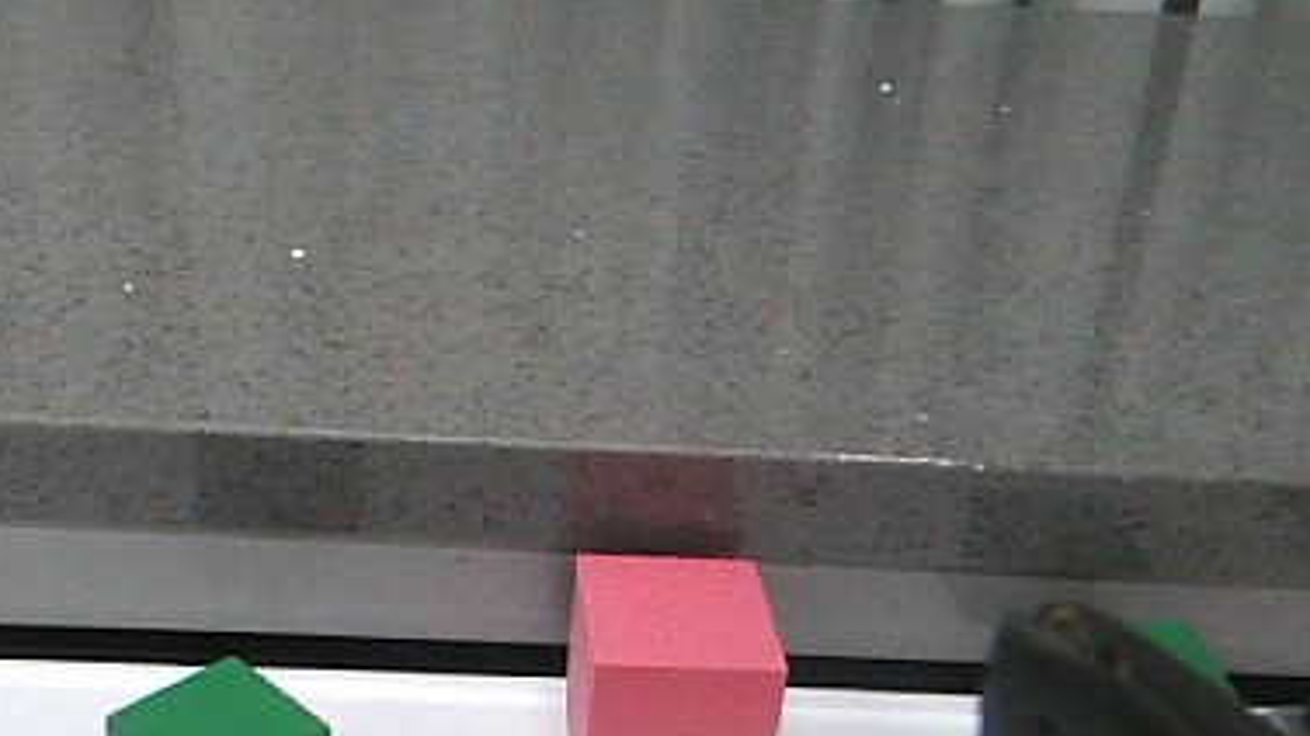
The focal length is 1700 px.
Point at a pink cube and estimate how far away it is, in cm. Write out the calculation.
Position in the image: (679, 675)
Endpoints: (567, 685), (782, 693)
Span in pixels = sqrt((782 - 567)^2 + (693 - 685)^2) = 215 px
True span ≈ 6.7 cm
Distance from the camera = focal length * true span / span in pixels = 1700 * 6.7 / 215 = 53.0 cm
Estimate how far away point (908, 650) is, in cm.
59.6
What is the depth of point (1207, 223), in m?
0.769
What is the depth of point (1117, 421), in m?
0.592
